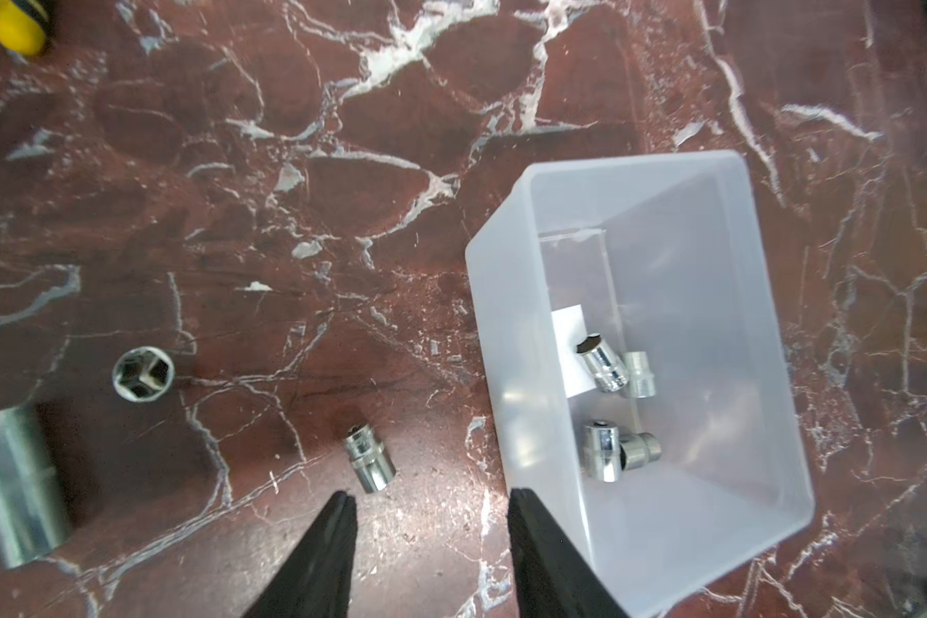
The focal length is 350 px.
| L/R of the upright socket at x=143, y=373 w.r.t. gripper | left |
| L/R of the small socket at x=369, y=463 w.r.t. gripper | left |
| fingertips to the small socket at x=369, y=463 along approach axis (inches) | 2.0 |
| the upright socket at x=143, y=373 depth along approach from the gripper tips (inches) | 1.4 |
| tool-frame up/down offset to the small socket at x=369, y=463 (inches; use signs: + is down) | 1.8 |
